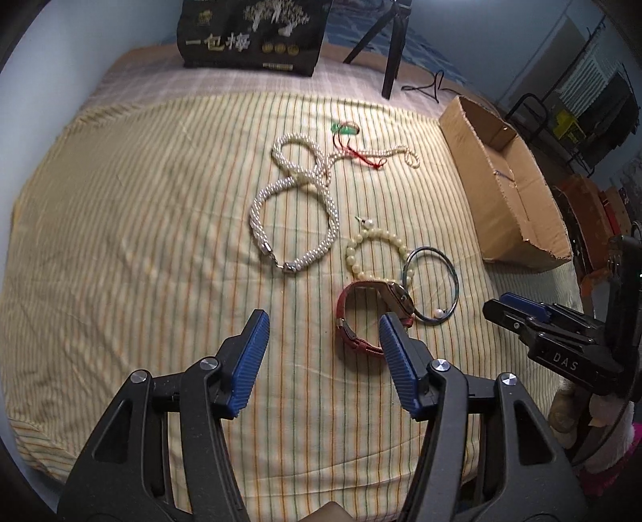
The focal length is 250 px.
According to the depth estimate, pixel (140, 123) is 8 inches from the camera.
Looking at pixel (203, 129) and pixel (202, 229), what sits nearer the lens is pixel (202, 229).
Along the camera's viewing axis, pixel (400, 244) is 8 inches out.
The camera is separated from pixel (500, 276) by 9 inches.
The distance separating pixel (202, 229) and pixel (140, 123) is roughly 7 inches.
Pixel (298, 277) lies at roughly 7 inches from the camera.
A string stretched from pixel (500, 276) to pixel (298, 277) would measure 9 inches.
